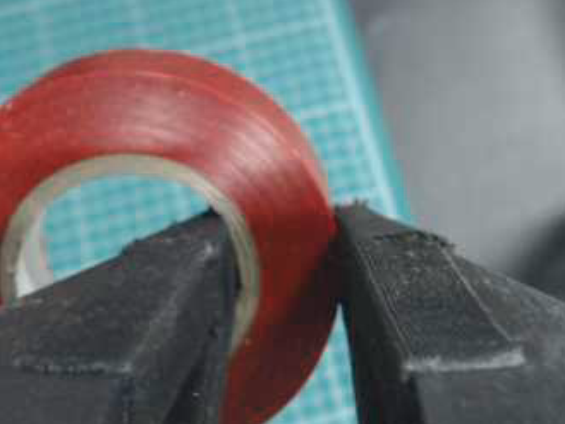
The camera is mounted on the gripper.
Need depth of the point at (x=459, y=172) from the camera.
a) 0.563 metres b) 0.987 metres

a

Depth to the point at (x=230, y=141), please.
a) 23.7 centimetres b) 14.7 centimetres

b

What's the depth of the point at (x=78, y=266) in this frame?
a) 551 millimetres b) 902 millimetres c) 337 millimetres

a

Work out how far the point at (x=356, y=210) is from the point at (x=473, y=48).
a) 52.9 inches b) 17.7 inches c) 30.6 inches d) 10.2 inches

b

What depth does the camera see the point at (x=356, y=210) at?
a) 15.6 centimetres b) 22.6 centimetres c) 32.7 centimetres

a

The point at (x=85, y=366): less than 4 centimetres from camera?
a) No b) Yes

a

